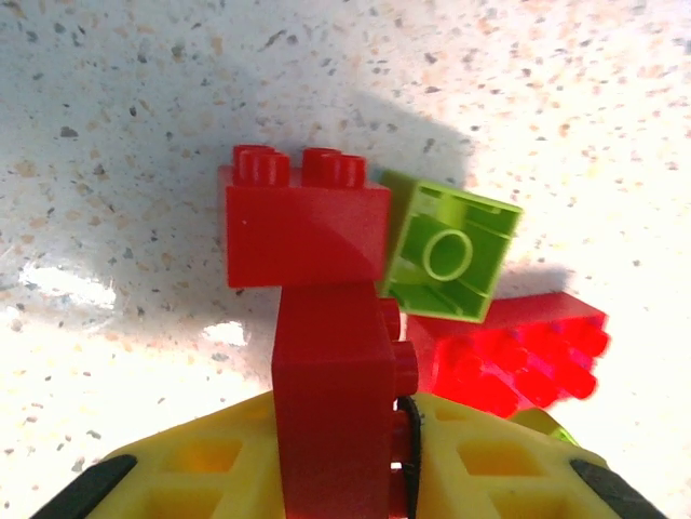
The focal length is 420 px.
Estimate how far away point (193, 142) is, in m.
0.097
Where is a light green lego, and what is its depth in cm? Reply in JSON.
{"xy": [449, 235], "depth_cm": 10.5}
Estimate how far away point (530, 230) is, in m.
0.138
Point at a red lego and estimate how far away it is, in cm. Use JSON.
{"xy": [512, 362], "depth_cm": 12.3}
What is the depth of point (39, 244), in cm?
9.3
